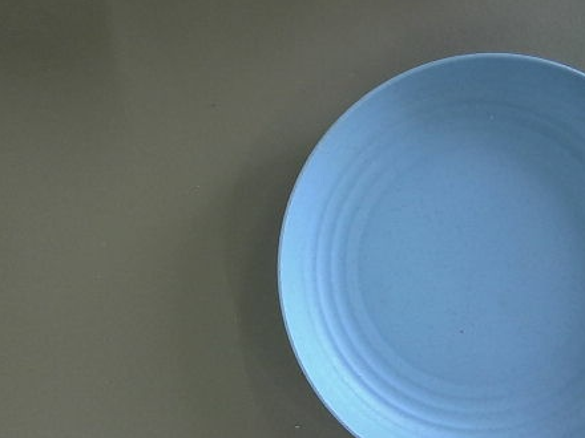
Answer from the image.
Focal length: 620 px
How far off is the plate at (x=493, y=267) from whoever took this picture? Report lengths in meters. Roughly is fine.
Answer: 0.35
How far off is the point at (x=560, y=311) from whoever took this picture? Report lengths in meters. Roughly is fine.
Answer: 0.35
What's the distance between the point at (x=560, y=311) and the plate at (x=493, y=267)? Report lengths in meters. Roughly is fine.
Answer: 0.04
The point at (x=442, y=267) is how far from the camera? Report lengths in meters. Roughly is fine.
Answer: 0.35
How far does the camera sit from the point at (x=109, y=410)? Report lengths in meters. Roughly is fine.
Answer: 0.34
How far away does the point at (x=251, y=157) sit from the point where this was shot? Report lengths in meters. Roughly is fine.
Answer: 0.35
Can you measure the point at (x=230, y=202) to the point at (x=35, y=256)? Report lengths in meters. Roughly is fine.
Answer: 0.11
